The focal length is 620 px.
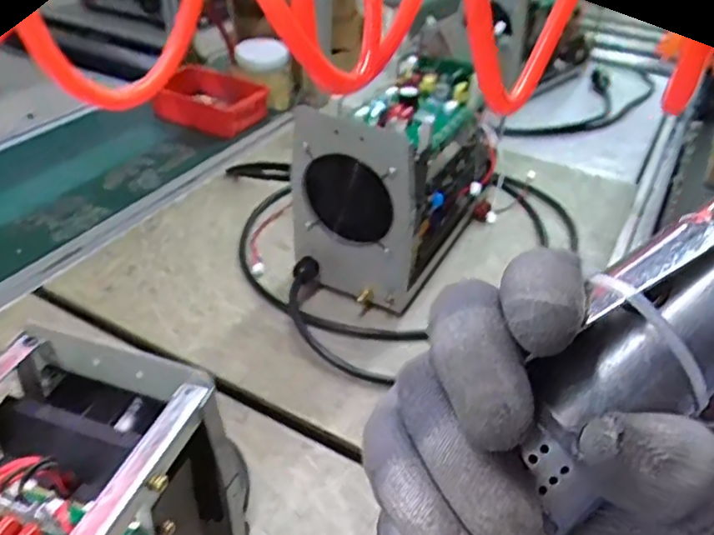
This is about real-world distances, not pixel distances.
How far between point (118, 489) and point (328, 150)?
0.448m

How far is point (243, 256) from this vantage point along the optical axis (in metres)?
0.845

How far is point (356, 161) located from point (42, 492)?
17.00 inches

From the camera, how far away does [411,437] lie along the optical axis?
170 mm

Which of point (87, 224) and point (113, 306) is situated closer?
point (113, 306)

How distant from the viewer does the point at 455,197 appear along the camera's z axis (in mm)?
889

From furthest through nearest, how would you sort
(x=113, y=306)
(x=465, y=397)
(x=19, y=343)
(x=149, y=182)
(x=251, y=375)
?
(x=149, y=182), (x=113, y=306), (x=251, y=375), (x=19, y=343), (x=465, y=397)

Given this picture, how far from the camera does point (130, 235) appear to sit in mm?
872

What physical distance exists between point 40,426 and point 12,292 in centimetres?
48.9

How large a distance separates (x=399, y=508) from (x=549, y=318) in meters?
0.063

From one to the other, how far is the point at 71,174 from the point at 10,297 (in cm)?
29.3

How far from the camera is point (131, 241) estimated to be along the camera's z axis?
86.1 cm

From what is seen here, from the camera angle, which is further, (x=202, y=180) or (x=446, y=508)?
(x=202, y=180)

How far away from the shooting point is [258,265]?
2.671 ft

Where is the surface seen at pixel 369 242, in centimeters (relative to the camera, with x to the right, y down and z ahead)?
(1.4, -2.8, 70.5)

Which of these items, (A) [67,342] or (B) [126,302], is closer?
(A) [67,342]

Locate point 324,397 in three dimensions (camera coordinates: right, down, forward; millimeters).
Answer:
(-34, 137, 650)

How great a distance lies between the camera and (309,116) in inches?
25.98

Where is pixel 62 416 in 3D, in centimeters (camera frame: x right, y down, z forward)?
(-17.2, 8.7, 36.3)

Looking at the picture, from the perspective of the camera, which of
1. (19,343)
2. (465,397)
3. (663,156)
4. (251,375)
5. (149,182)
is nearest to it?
(465,397)

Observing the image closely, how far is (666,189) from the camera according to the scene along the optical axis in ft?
3.521

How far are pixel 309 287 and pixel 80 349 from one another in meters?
0.394

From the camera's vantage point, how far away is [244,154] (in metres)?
1.060
